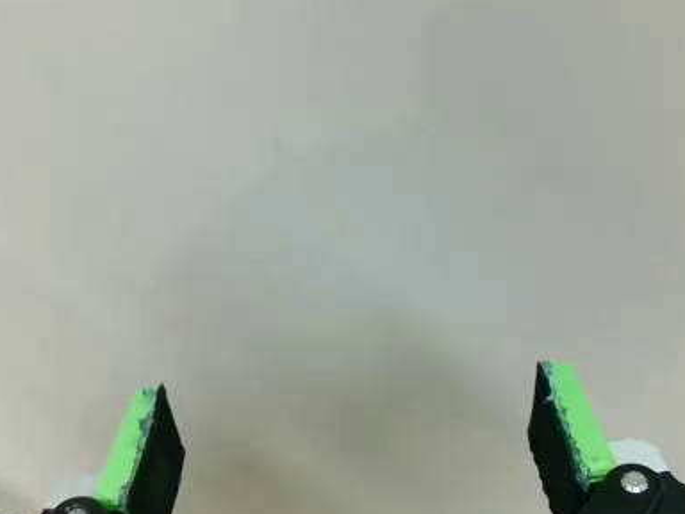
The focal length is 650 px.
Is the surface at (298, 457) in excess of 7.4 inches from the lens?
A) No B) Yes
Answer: B)
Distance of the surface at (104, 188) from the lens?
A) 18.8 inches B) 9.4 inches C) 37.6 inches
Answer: B)
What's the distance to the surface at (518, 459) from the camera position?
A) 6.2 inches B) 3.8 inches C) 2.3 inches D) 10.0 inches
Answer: D)
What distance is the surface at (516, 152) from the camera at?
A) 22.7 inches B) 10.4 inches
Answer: B)
